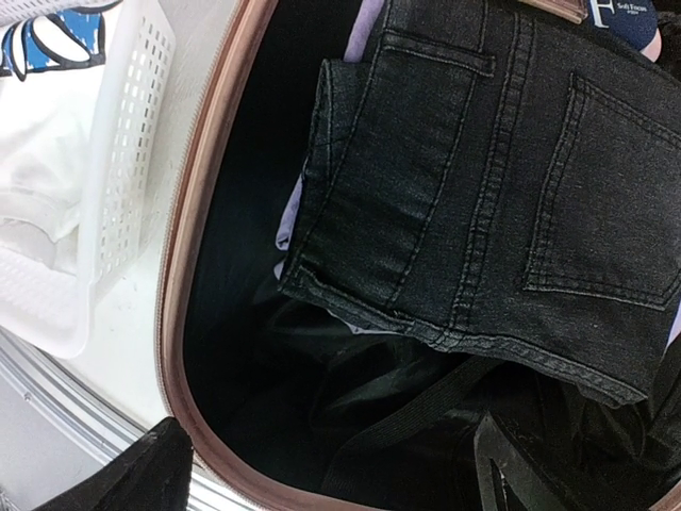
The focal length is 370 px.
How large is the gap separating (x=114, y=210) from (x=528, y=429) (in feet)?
1.011

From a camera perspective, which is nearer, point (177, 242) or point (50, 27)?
point (177, 242)

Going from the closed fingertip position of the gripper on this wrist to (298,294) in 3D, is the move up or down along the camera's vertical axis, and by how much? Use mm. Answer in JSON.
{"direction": "up", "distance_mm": 32}

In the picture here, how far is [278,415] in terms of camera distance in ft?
0.717

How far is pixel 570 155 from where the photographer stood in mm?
162

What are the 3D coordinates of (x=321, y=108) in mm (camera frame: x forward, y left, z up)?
(183, 6, 79)

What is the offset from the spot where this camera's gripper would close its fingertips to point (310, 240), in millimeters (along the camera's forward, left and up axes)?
(84, 12, 59)

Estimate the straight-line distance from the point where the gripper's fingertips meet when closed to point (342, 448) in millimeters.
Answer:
123

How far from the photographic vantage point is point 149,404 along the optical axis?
306 mm

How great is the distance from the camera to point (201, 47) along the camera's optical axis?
0.232 meters

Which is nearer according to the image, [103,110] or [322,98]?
[103,110]

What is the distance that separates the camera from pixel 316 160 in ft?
0.627

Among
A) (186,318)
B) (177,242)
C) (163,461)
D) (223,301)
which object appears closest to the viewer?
(163,461)

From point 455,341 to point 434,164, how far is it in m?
0.089

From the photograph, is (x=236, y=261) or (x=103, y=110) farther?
(x=236, y=261)

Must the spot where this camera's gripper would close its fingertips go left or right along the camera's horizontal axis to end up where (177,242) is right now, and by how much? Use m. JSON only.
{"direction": "left", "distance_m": 0.066}

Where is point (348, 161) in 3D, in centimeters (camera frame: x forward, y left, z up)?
(17.9, -0.8, 4.8)

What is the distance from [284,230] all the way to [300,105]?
7.2cm

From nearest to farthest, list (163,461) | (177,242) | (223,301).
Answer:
1. (163,461)
2. (177,242)
3. (223,301)

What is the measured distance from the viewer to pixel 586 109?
155 millimetres

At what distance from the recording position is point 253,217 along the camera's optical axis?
19.2 cm

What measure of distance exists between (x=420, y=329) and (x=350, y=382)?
8.0 centimetres

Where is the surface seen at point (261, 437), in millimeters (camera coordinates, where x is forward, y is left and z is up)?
(200, 43, -108)

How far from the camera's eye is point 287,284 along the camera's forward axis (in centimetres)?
18.3

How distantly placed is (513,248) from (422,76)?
0.100 m

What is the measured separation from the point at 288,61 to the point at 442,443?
24.8cm

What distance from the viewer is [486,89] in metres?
0.163
